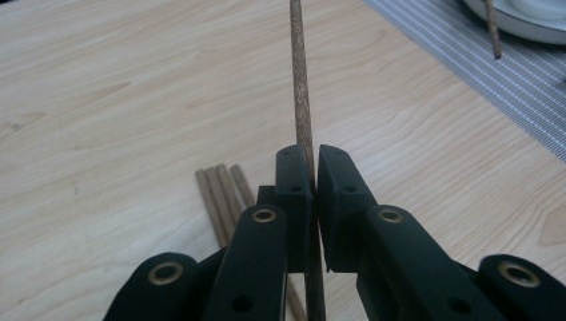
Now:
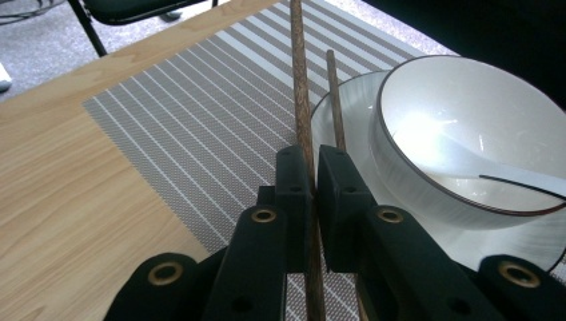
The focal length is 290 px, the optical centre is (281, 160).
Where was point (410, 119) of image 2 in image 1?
out of view
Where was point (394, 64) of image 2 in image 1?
out of view
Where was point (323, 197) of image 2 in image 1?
on the gripper
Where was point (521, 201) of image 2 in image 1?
out of view
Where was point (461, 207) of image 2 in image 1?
out of view
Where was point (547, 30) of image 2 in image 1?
out of view
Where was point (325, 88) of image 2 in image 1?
out of view
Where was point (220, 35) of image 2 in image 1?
out of view
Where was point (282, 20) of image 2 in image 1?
out of view
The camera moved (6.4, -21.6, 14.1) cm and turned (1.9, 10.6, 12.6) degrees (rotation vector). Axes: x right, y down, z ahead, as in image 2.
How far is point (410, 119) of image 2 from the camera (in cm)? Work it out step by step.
Match in image 1: out of view, so can't triangulate
Depth by eye: about 20.1 cm
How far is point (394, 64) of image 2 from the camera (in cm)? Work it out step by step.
Match in image 1: out of view, so can't triangulate
Depth by eye: about 29.9 cm
